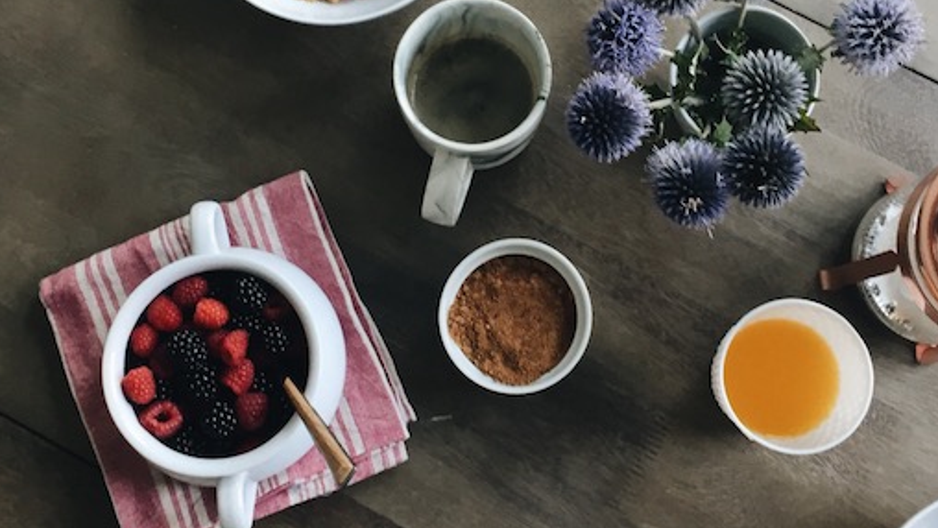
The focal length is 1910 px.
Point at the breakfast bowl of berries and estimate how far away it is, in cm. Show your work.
Pixel: (224, 368)
Edge pixels: (216, 205), (220, 527)
Size in the image = √((220 - 216)² + (527 - 205)²) = 322 px
Real size ≈ 16.5 cm
Distance = focal length · real size / size in the image = 1910 · 16.5 / 322 = 97.9 cm
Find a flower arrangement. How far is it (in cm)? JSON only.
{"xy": [721, 74], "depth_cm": 95.1}
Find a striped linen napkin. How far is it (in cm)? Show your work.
Pixel: (141, 257)
Edge pixels: (96, 445), (355, 287)
Size in the image = √((355 - 96)² + (445 - 287)²) = 303 px
Real size ≈ 16.3 cm
Distance = focal length · real size / size in the image = 1910 · 16.3 / 303 = 102.7 cm
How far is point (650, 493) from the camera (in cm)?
103.0
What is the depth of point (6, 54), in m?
1.069
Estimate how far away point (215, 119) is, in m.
1.064
